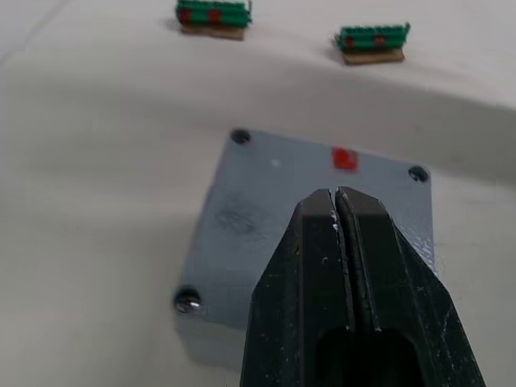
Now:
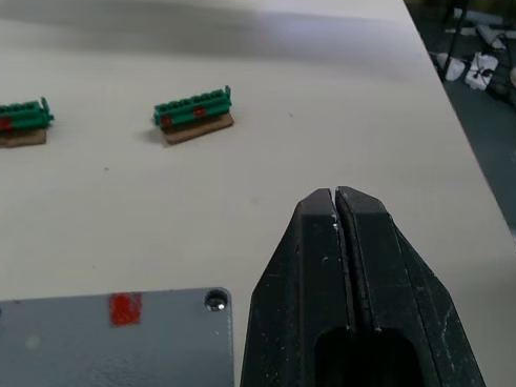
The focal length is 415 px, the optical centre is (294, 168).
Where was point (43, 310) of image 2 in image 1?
[283, 143]
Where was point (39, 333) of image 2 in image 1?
[280, 158]
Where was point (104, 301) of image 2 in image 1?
[328, 150]
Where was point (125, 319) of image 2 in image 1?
[346, 166]
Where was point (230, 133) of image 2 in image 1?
[400, 68]
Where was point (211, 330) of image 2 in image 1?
[414, 195]
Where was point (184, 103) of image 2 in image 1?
[368, 30]
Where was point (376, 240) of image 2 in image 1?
on the gripper
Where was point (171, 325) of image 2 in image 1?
[382, 181]
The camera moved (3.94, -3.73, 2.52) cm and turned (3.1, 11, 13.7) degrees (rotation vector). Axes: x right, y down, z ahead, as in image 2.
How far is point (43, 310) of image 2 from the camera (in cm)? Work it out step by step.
Same point in image 1: (283, 143)
Lens distortion: small
Without the rotation = (283, 143) rotated by (-3.1, -11, -13.7) degrees = (200, 178)
Parallax in x = 200 - 43 = 157 px
Pixels from centre = 200 - 294 = -94 px
Depth = (focal length * move right - pixels from centre * move ahead) / parallax = (415 * 3.94 - (-94) * 2.52) / 157 = (1635.1 - (-236.88)) / 157 = 1871.98 / 157 = 11.9 cm
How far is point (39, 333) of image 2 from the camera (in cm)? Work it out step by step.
Same point in image 1: (280, 158)
Lens distortion: small
Without the rotation = (280, 158) rotated by (-3.1, -11, -13.7) degrees = (200, 194)
Parallax in x = 200 - 39 = 161 px
Pixels from centre = 200 - 294 = -94 px
Depth = (focal length * move right - pixels from centre * move ahead) / parallax = (415 * 3.94 - (-94) * 2.52) / 161 = (1635.1 - (-236.88)) / 161 = 1871.98 / 161 = 11.6 cm
